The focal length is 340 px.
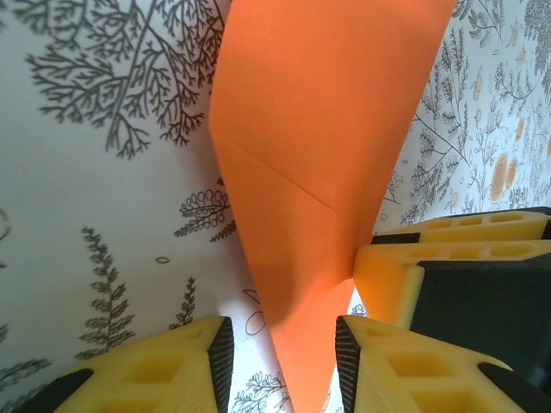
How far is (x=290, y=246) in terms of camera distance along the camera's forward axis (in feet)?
0.338

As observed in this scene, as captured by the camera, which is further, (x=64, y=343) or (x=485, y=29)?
(x=485, y=29)

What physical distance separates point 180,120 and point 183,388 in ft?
0.176

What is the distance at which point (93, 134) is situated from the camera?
63 mm

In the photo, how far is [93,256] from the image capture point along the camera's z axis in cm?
6.7

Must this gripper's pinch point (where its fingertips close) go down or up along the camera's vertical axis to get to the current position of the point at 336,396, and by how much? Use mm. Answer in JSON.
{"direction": "down", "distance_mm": 52}

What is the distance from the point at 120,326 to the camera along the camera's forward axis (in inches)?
2.91

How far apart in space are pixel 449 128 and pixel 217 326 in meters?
0.162

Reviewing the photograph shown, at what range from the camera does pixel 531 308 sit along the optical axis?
8.1 cm

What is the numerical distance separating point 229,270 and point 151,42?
0.058 meters

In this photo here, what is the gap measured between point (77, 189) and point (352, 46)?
8.4 centimetres

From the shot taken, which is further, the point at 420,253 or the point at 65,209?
the point at 420,253

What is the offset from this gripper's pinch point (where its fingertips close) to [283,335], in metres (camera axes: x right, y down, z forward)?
(0.000, 0.009, 0.018)

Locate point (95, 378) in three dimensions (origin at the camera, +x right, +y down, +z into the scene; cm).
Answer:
(-3.4, 3.1, 6.1)

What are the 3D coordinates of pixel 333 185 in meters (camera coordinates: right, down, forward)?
(0.018, -0.007, 0.109)

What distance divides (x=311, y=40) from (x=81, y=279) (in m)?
0.079

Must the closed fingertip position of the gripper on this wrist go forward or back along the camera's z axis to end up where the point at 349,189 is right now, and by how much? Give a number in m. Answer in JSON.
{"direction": "forward", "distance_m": 0.023}

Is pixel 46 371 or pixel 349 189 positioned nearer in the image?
pixel 46 371

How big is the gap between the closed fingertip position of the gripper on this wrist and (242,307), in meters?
0.014

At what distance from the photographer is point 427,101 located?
0.510 ft

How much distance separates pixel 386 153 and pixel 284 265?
0.061 m

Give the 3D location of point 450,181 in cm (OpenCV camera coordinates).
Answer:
(10.2, -1.5, 19.7)

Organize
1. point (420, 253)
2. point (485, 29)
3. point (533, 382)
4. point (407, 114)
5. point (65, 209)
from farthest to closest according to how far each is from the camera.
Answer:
point (485, 29) > point (407, 114) > point (420, 253) > point (533, 382) > point (65, 209)

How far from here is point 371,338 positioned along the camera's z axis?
0.244 feet

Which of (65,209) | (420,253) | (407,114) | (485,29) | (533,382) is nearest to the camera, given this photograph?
(65,209)

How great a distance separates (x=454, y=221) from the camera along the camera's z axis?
13.6 centimetres

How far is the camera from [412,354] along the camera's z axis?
0.228ft
